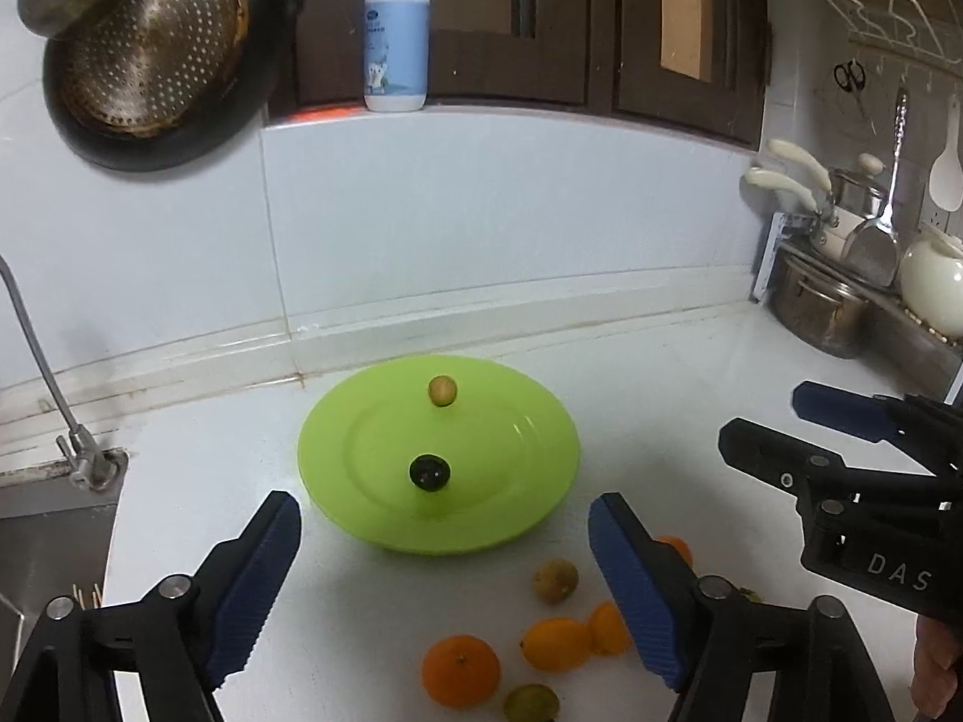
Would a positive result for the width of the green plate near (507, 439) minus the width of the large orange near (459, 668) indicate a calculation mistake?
no
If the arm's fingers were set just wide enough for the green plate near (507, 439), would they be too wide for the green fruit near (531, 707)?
yes
